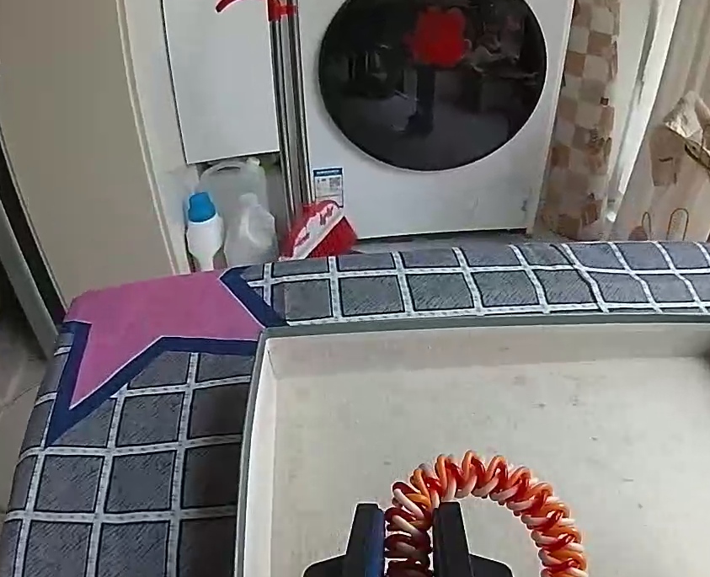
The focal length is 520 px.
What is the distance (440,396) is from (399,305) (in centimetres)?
7.4

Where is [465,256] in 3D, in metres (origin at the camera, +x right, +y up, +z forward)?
(0.075, 0.023, 0.350)

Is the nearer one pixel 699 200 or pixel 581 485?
pixel 581 485

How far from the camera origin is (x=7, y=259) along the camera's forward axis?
860mm

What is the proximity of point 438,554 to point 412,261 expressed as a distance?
269mm

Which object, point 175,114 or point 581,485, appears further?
point 175,114

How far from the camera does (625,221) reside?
111.7 cm

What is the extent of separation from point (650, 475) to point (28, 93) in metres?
0.922

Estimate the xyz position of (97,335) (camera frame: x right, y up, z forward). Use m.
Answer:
(-0.168, -0.024, 0.309)

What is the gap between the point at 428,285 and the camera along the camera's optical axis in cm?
32.8

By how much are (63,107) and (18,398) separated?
658mm

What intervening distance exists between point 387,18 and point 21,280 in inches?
34.78

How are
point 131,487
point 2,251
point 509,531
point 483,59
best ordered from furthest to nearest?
1. point 483,59
2. point 2,251
3. point 131,487
4. point 509,531

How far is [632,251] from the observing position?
362 millimetres

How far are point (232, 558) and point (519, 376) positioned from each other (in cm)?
17.1

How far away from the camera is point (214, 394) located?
26.8 cm

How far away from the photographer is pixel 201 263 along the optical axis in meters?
1.073

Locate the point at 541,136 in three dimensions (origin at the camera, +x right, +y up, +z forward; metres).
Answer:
(0.438, 0.383, 1.173)

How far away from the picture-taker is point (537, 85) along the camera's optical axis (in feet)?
3.560

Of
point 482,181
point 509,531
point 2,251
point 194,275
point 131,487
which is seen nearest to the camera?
point 509,531

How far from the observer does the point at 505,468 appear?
119mm

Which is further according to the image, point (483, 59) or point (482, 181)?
point (482, 181)

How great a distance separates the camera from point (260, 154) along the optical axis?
3.817 ft
